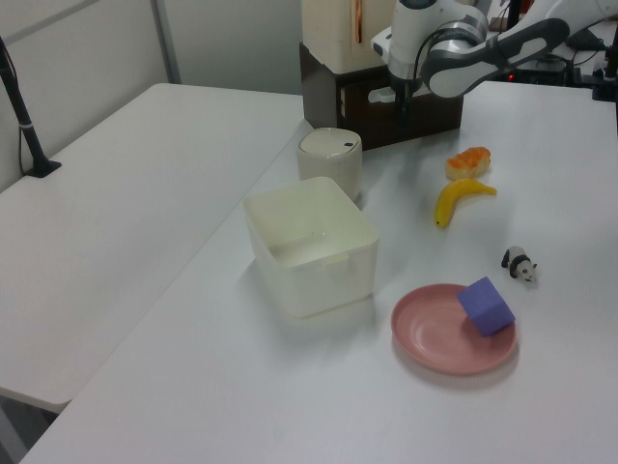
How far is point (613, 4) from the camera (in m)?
0.896
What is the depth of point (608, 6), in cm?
90.1
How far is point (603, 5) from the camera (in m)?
0.902
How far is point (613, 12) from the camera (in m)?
0.913
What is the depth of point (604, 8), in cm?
90.6
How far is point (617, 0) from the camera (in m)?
0.888
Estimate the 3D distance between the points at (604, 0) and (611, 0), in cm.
0.9
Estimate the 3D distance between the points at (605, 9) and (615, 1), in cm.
1.9
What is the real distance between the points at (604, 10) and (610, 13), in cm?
1.4
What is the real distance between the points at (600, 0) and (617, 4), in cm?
2.6
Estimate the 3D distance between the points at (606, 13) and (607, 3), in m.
0.022
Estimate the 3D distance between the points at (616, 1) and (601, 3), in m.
0.021
